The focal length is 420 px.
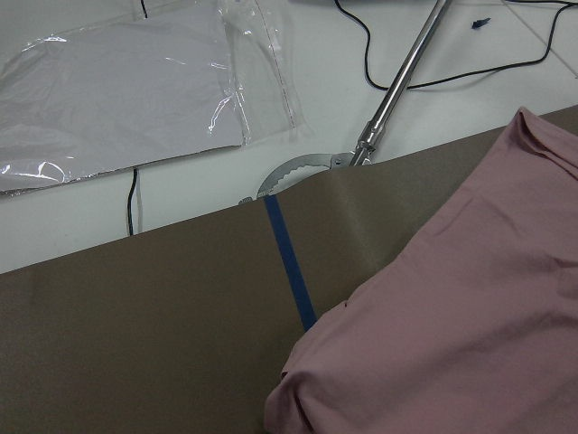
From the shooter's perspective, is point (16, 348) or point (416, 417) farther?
point (16, 348)

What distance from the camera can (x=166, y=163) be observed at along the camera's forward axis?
0.507 meters

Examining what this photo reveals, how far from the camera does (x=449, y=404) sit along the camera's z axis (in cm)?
24.9

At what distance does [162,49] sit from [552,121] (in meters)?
0.503

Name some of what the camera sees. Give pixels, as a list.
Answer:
- clear plastic sheet [117, 99]

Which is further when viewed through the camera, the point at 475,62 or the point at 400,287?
the point at 475,62

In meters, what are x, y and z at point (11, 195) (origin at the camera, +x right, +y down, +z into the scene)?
(-0.335, -0.029, 0.504)

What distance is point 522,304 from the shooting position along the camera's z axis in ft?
0.904

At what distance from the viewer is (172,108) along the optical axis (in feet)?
1.787

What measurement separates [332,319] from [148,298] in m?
0.134

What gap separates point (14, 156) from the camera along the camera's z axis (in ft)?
1.735

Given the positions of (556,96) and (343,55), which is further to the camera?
(343,55)

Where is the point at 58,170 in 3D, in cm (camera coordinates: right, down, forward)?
(-28.2, -6.0, 51.2)

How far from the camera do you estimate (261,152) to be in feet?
1.643

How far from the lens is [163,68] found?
0.584 meters

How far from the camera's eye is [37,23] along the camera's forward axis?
0.685 m

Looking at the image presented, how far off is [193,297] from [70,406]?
4.02 inches

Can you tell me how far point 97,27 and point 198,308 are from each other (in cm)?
55.9
